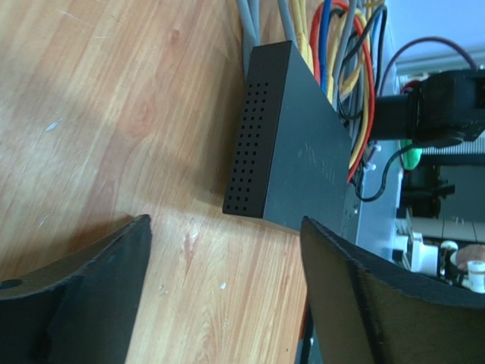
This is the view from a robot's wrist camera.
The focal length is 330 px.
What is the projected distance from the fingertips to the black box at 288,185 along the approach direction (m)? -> ~0.038 m
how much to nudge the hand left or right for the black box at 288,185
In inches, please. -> right 1.4 in
